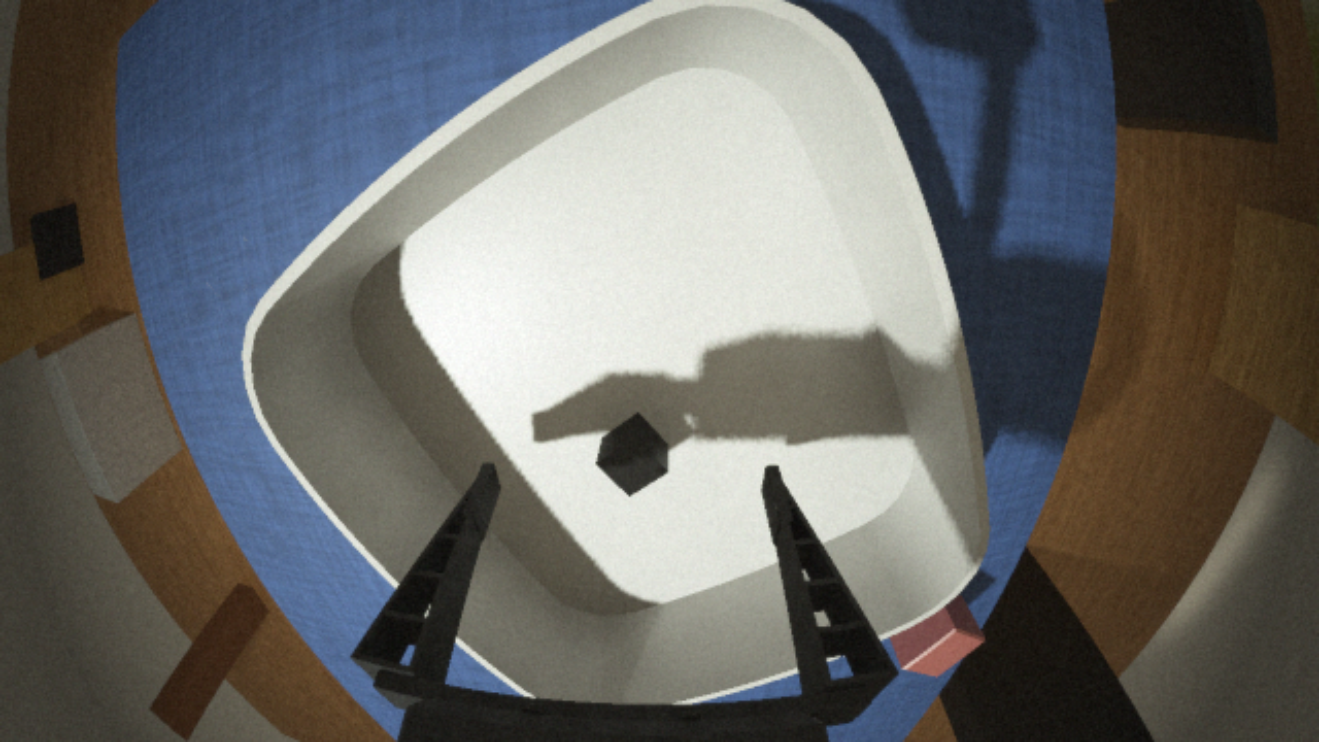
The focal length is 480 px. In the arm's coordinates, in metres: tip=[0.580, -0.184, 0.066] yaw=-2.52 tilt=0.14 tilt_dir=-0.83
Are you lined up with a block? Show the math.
Block: at (633, 454)
Going straight down, the gripper lands at: (629, 472)
Offset right in the picture ≈ 0.002 m
Offset up in the picture ≈ 0.008 m
Picture right, in the arm's axes = (cos(yaw), sin(yaw)) = (cos(-2.52), sin(-2.52)) = (-0.813, -0.582)
Picture up, in the arm's axes = (-sin(yaw), cos(yaw)) = (0.582, -0.813)
Move = offset right × picture right + offset up × picture up = 0.002 × (-0.813, -0.582) + 0.008 × (0.582, -0.813) = (0.003, -0.008) m
New position = tip + move = (0.580, -0.184) + (0.003, -0.008) = (0.583, -0.192) m
Distance to move = √(0.003² + (-0.008)²) = 0.009 m
Lined up (within 0.02 m)? 0.009 < 0.02, so yes
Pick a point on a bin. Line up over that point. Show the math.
Bin: at (662, 301)
Going straight down, the gripper lands at: (629, 472)
Offset right in the picture ≈ 0.011 m
Offset up in the picture ≈ 0.058 m
Picture right, in the arm's axes = (cos(yaw), sin(yaw)) = (cos(-2.52), sin(-2.52)) = (-0.813, -0.582)
Picture up, in the arm's axes = (-sin(yaw), cos(yaw)) = (0.582, -0.813)
Move = offset right × picture right + offset up × picture up = 0.011 × (-0.813, -0.582) + 0.058 × (0.582, -0.813) = (0.025, -0.054) m
New position = tip + move = (0.580, -0.184) + (0.025, -0.054) = (0.605, -0.238) m
Distance to move = √(0.025² + (-0.054)²) = 0.060 m
Lined up before moving (within 0.02 m)? 0.060 ≥ 0.02, so no
